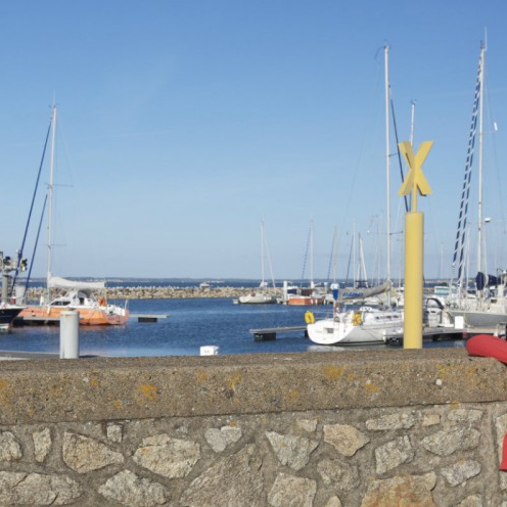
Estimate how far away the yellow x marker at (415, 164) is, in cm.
541.8
